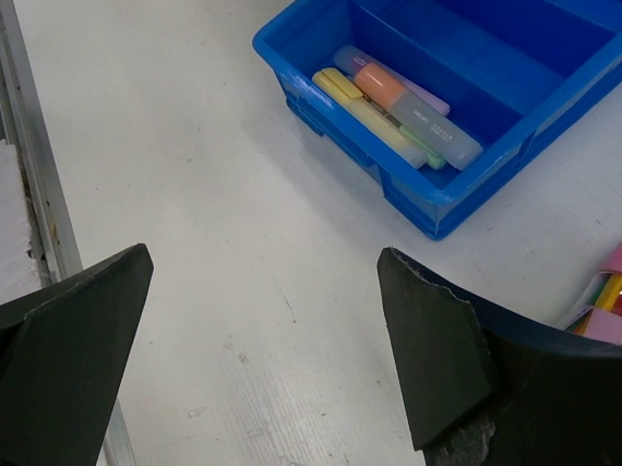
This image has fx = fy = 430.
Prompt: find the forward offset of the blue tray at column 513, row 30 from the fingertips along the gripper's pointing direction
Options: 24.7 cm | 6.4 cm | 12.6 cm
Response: 24.7 cm

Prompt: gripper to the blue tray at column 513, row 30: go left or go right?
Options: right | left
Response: right

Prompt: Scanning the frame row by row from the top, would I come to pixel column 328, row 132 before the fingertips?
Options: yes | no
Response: yes

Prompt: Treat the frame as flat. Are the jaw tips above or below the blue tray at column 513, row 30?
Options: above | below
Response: below

